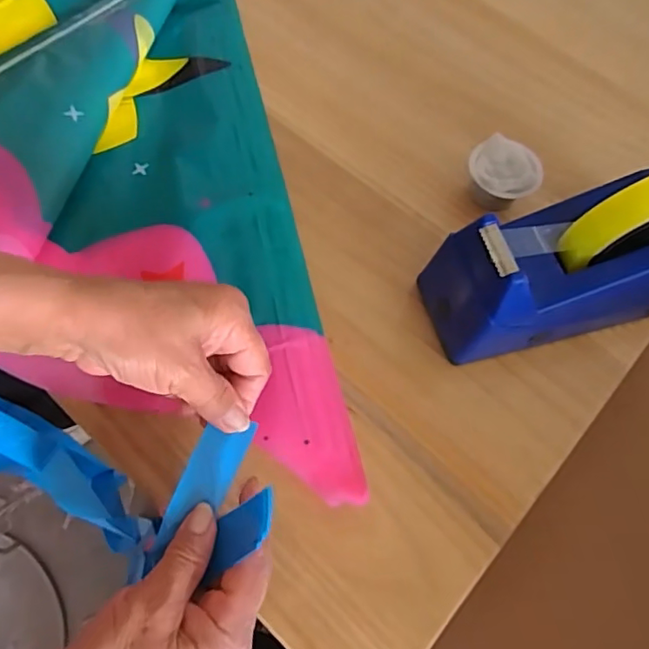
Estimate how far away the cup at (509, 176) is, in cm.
43.1
